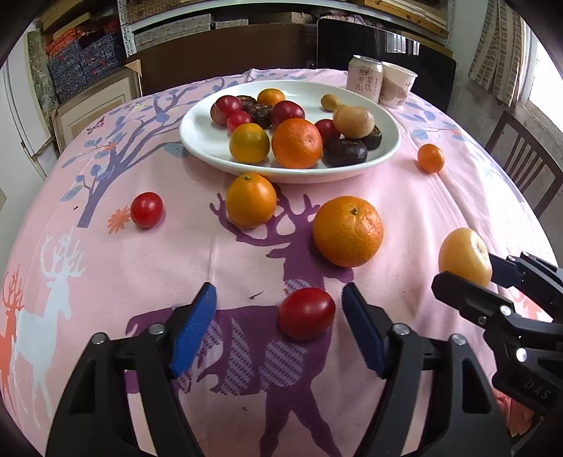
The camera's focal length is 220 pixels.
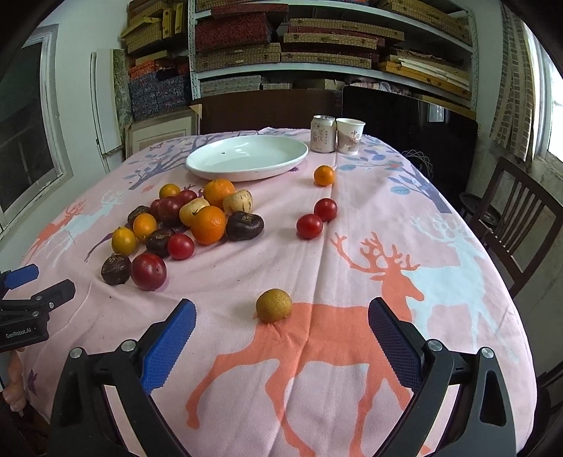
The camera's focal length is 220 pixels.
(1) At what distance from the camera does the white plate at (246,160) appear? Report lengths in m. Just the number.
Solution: 0.458
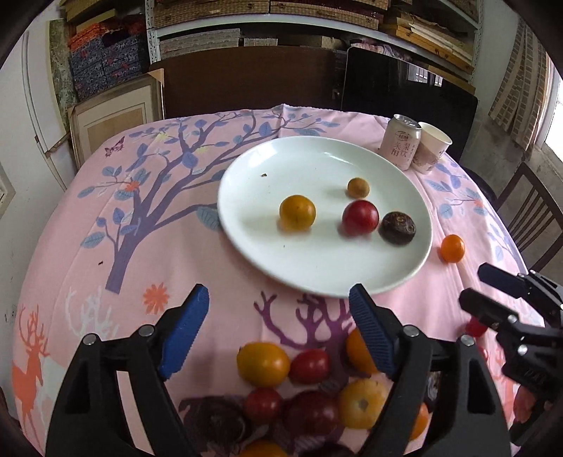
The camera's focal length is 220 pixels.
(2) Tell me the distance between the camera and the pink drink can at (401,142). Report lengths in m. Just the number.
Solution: 0.296
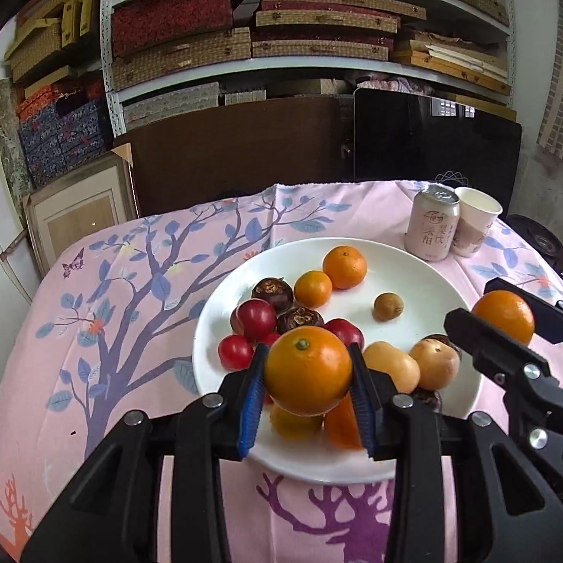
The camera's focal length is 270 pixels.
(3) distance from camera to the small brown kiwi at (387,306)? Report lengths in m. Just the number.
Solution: 0.249
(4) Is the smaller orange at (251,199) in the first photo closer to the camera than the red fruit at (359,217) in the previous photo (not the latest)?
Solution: Yes
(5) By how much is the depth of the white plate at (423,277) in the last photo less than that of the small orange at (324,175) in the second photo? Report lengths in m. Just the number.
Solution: 0.073
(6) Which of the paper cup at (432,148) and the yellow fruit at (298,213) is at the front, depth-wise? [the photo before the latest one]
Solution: yellow fruit
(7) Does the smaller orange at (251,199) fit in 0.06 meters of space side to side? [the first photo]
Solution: Yes
